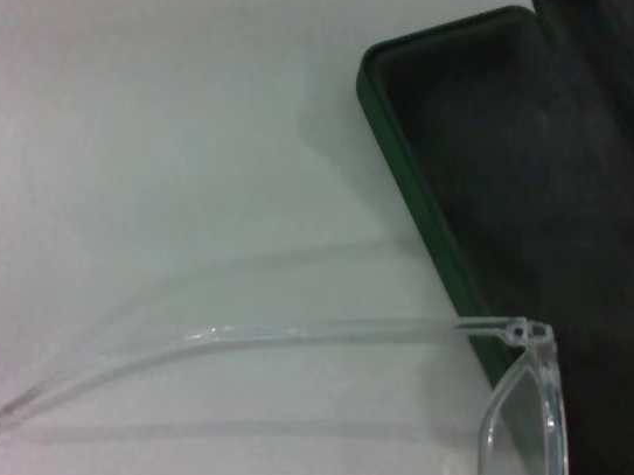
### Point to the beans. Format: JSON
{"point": null}

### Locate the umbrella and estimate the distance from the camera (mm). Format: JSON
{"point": null, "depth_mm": null}

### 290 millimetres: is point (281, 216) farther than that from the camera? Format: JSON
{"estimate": false}

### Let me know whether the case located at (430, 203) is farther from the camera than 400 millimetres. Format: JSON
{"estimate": false}

